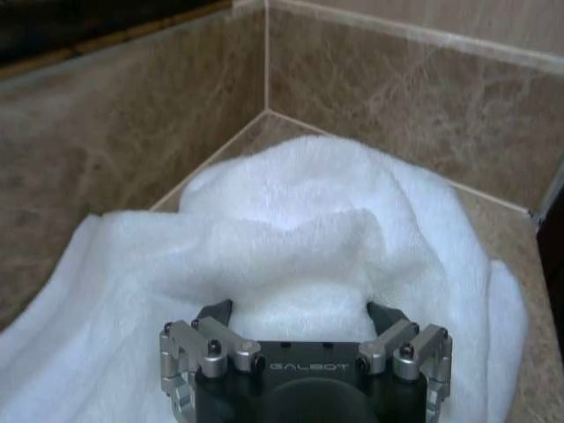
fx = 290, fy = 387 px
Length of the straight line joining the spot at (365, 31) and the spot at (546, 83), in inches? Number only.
7
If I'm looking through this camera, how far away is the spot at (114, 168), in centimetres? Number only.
25
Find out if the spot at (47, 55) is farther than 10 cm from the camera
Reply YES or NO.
YES
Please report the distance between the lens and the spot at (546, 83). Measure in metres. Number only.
0.28
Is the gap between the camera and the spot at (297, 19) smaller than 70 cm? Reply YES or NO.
YES
